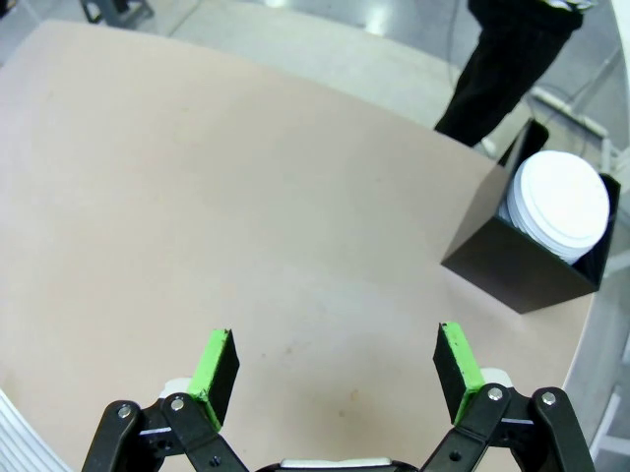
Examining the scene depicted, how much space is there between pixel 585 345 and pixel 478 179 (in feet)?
3.996

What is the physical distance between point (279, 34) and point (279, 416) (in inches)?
72.19

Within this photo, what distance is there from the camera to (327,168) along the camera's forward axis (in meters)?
0.405

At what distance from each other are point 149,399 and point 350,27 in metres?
1.889

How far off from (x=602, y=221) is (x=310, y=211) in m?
0.289

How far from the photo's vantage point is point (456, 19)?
165.8 cm

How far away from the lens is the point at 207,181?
1.336 feet

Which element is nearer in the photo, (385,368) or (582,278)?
(582,278)

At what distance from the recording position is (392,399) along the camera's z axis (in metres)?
0.330

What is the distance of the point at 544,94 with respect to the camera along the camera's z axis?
1456mm

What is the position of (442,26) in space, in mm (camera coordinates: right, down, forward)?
(702, -1205, 1638)

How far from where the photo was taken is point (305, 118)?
1.399 feet

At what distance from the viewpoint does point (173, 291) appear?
1.216 feet

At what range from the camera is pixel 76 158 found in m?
0.432

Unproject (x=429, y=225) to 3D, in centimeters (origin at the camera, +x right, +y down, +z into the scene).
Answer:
(12.5, -2.0, 38.0)

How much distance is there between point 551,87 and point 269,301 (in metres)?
1.918

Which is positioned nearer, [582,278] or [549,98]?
[582,278]

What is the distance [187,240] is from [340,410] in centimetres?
24.6

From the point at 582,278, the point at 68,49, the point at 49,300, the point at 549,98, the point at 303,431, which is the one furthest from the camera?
the point at 549,98

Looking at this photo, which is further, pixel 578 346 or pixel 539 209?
pixel 578 346

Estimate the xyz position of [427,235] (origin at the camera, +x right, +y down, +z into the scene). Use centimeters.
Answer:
(12.2, -0.9, 37.7)

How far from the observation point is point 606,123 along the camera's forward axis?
4.597ft

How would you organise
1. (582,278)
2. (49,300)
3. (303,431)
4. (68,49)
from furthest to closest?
(68,49)
(49,300)
(303,431)
(582,278)
